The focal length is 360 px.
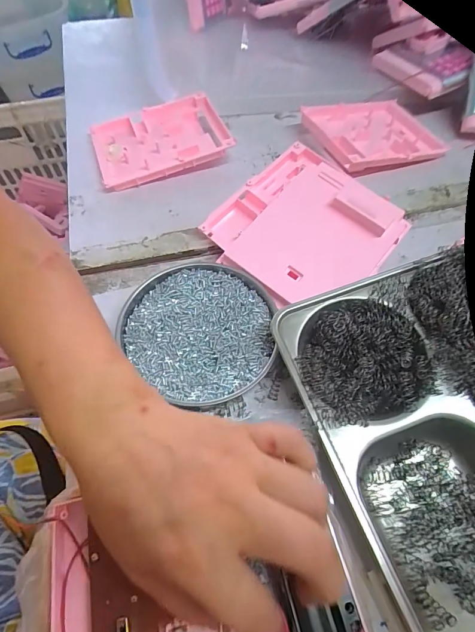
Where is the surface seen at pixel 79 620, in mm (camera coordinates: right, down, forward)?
(-88, 170, 200)

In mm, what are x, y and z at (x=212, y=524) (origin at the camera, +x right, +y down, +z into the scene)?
(-11, 89, 151)

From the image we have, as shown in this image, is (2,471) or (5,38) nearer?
(2,471)

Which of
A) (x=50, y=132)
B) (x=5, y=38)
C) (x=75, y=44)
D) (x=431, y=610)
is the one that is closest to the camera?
(x=431, y=610)

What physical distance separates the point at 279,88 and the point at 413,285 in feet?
2.032

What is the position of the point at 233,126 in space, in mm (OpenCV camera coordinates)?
(-5, -260, 490)

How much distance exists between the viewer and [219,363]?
30.5cm

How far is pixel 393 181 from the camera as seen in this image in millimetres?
428

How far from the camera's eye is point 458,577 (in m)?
0.232

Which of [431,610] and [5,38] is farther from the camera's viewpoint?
[5,38]

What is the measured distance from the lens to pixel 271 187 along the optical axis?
39.4 cm

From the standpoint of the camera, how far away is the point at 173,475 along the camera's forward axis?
166 mm

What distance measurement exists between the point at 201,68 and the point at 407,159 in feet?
1.429

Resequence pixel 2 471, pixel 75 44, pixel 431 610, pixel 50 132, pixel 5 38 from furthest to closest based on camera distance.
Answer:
pixel 5 38 > pixel 50 132 > pixel 75 44 > pixel 2 471 > pixel 431 610

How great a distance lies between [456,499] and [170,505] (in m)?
0.210

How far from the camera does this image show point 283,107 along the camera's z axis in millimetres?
501

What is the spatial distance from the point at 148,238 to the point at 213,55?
463mm

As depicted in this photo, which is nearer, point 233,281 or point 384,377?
point 384,377

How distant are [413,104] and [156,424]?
1.922ft

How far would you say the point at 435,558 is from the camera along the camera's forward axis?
23.8cm

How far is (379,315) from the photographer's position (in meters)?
0.284

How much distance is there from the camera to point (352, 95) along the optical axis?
19.84 inches

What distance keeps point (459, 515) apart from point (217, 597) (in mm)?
190
